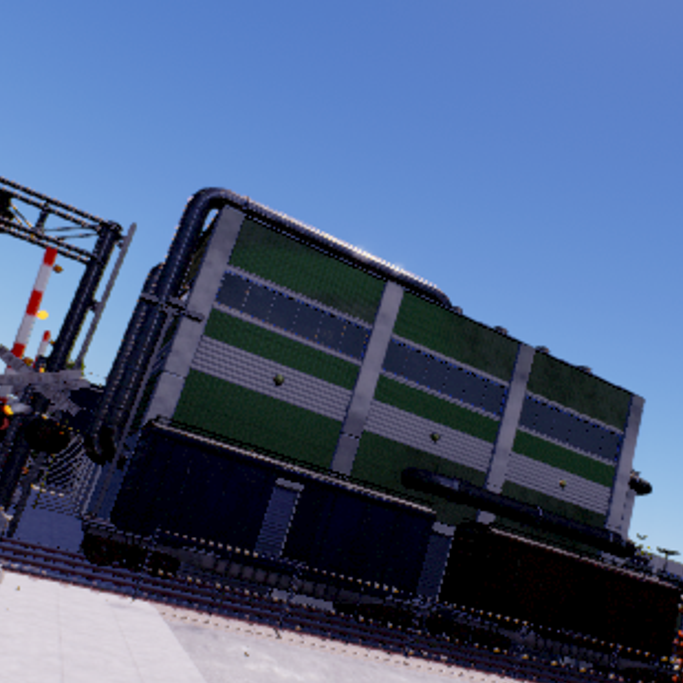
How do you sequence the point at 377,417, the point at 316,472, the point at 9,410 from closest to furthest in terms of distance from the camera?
1. the point at 9,410
2. the point at 316,472
3. the point at 377,417

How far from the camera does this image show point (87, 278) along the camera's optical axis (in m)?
18.7

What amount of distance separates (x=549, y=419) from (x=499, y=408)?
10.7 ft

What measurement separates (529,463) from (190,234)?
19677mm

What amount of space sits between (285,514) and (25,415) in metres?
15.6

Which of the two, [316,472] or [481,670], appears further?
[316,472]

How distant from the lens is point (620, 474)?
36.9 meters

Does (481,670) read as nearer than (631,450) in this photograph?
Yes

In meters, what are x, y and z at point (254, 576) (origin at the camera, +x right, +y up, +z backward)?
(-2.86, -8.22, -24.46)

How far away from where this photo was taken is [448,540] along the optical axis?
33.1m

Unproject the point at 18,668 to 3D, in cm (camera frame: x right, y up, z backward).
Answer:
(-472, -492, -1083)

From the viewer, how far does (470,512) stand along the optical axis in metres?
33.4

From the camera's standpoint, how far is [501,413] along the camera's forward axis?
114 feet

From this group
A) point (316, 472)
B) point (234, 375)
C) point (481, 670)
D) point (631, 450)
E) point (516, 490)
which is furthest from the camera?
point (631, 450)

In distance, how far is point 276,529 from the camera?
99.2 ft

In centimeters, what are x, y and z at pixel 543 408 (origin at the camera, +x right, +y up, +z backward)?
(1079, -365, -3601)

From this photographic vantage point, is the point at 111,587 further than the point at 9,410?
Yes

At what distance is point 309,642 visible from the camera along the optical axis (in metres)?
20.4

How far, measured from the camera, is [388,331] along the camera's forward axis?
1300 inches

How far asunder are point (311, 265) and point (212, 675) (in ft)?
66.0

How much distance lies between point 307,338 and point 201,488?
9.73 metres

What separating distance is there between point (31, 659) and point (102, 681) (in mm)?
1210

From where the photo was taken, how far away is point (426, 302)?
3422cm
